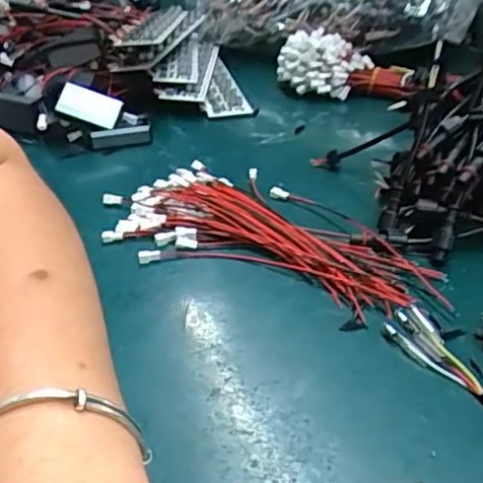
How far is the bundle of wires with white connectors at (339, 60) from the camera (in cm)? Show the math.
Opposite edges: (294, 32), (404, 88)
Physical size ≈ 11.4 cm
Size in pixels = √((404 − 294)² + (88 − 32)²) = 123 px
Focal length ≈ 590 px
Depth = focal length × physical size / size in pixels = 590 × 11.4 / 123 = 54.7 cm
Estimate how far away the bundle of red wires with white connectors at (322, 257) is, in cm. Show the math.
Opposite edges: (103, 201), (445, 297)
Physical size ≈ 22.2 cm
Size in pixels = √((445 − 103)² + (297 − 201)²) = 355 px
Depth = focal length × physical size / size in pixels = 590 × 22.2 / 355 = 36.9 cm
